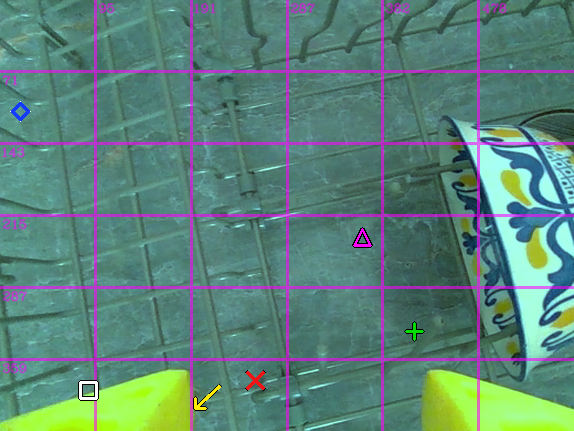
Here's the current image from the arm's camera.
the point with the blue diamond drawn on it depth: 0.30 m.
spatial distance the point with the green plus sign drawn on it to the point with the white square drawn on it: 0.21 m.
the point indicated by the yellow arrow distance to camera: 0.26 m.
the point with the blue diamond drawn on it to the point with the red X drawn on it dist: 0.24 m.
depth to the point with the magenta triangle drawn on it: 0.28 m.
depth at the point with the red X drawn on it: 0.26 m.
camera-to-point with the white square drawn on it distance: 0.27 m.
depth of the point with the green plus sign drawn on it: 0.26 m.
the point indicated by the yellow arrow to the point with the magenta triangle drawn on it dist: 0.15 m.
